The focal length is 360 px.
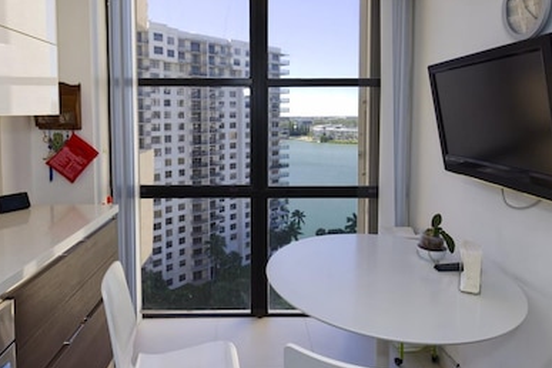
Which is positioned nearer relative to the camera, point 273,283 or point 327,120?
point 273,283

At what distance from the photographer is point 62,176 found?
7.97 feet

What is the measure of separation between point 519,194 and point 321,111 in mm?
1450

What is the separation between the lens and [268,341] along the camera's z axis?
9.12 ft

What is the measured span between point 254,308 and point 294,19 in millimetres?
2342

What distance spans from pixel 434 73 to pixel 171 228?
2188mm

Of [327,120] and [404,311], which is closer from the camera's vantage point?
[404,311]

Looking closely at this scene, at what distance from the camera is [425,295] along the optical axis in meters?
1.62

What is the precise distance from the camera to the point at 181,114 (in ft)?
9.05

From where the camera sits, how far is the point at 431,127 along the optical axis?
250 cm

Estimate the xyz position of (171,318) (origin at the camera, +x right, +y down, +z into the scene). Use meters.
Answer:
(-0.85, 1.06, 3.03)

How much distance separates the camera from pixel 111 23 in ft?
7.93

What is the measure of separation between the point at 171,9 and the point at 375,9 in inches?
61.8

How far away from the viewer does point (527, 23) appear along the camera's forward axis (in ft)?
5.23

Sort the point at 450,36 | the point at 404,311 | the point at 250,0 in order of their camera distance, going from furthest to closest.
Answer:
1. the point at 250,0
2. the point at 450,36
3. the point at 404,311

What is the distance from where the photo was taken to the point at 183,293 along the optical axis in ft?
10.0

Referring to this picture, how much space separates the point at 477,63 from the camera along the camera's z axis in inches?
64.2

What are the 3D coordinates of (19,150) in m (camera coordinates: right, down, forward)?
(-1.72, -0.23, 2.29)

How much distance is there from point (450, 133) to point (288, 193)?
4.23 feet

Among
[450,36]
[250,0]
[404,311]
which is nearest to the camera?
[404,311]

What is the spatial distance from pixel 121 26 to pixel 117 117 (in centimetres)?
67

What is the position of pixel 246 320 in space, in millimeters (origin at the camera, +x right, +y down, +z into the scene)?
(-254, 1066, 3045)

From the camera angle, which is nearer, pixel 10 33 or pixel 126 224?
pixel 10 33
